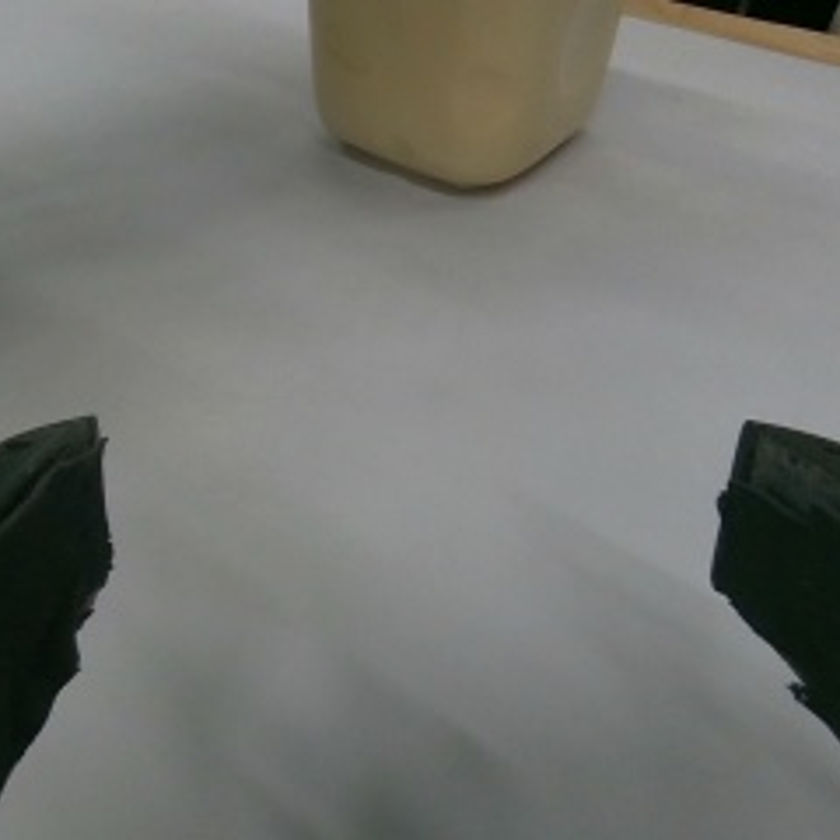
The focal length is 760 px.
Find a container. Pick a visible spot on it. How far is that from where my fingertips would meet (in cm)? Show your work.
Where the fingertips would meet: pixel (394, 463), depth ≈ 11.2 cm
Container: pixel (456, 78), depth ≈ 22.1 cm
Ahead = object depth − fingertip depth = 22.1 − 11.2 = 10.9 cm
Right of the fingertips ≈ 2.7 cm
Down from the fingertips ≈ -10.6 cm
Straight-line distance = √(ahead² + right² + down²) = √(10.9² + 2.7² + (-10.6)²) = 15.4 cm
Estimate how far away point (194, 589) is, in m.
0.15
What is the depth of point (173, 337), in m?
0.21
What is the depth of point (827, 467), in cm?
7.6
